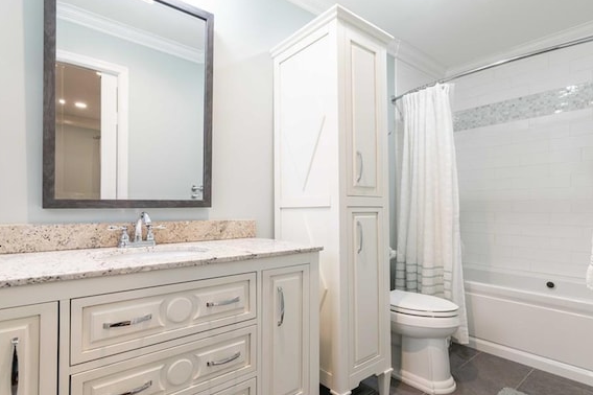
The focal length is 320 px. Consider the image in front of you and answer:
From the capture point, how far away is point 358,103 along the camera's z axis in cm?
172

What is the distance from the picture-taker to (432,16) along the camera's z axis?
2.50 m

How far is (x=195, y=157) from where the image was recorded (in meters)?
1.72

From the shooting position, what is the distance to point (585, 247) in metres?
2.62

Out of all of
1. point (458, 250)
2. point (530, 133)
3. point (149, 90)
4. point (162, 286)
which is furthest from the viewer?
point (530, 133)

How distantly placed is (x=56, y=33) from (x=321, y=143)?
4.17ft

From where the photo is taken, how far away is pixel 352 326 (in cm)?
164

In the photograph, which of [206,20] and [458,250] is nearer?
[206,20]

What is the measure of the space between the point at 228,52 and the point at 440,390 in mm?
2342

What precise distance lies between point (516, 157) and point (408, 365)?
2232 mm

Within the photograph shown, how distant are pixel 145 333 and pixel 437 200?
2.11 meters

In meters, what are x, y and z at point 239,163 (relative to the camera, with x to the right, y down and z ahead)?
(-0.34, -0.20, 1.91)

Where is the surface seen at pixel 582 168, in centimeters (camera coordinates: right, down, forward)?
(237, -24, 265)

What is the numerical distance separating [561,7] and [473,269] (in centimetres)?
228

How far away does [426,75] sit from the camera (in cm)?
328

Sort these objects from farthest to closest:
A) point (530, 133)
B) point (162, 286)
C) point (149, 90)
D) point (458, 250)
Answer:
point (530, 133) → point (458, 250) → point (149, 90) → point (162, 286)

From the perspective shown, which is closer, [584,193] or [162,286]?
[162,286]

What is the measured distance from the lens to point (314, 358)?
1.46m

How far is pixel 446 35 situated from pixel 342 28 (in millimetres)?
1650

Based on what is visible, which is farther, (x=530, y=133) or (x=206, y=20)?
(x=530, y=133)

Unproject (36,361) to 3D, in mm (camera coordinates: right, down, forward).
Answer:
(-699, 438, 835)

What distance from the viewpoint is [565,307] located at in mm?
2034

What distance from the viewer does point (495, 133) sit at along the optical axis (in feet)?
10.3
